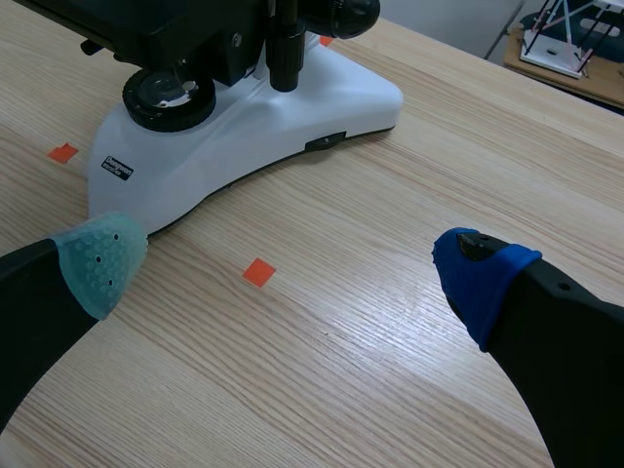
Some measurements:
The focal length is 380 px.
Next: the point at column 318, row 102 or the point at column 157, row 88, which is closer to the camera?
The point at column 157, row 88.

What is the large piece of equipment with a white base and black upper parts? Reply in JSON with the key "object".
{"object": "microscope"}

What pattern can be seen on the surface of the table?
The table has a light wood-grain pattern of fine streaks.

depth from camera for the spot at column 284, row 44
9.8 inches.

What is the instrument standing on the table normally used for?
It is normally used for looking at very small things by magnifying them.

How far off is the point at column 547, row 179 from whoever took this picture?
14.9 inches.

